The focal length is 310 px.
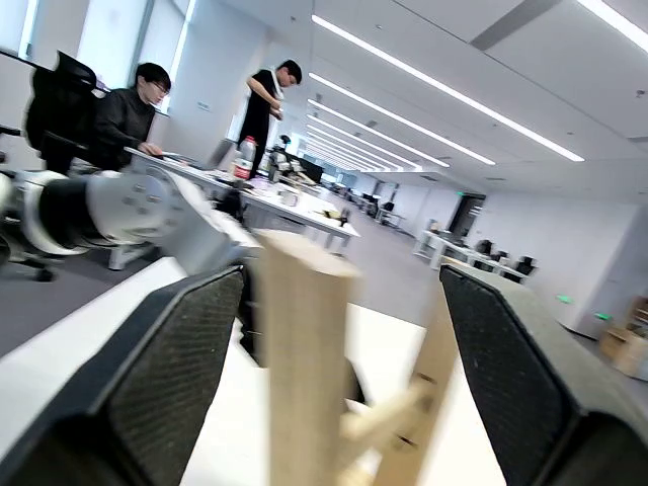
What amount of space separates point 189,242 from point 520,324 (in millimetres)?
254

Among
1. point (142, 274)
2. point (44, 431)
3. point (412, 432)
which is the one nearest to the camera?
point (44, 431)

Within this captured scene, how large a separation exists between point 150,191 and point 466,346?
10.15 inches

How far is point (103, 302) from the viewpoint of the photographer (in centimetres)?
42.1

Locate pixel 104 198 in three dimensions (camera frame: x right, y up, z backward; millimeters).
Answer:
(-185, 47, -247)

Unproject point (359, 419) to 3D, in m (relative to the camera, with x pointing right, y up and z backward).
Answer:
(0.014, -0.093, -0.177)

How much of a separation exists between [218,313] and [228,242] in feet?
0.59

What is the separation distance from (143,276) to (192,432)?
0.54 m

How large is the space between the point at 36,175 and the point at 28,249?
0.07m

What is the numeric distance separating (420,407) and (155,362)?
203 millimetres

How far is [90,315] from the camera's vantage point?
0.39 m

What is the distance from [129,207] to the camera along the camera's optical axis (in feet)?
0.81

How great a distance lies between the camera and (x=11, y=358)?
0.29m

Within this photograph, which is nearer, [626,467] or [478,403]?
[626,467]

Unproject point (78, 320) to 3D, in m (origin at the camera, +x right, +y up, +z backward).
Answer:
(-0.310, -0.075, -0.370)

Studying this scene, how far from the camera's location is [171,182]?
25.9 cm

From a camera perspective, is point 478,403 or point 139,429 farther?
point 478,403

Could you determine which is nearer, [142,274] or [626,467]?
[626,467]

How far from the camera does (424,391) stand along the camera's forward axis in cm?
21.7

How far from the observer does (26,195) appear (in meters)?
0.25

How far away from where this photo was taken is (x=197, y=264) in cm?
25.4

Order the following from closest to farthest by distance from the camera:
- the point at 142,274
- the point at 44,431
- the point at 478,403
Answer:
the point at 44,431 < the point at 478,403 < the point at 142,274

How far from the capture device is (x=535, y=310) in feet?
0.22
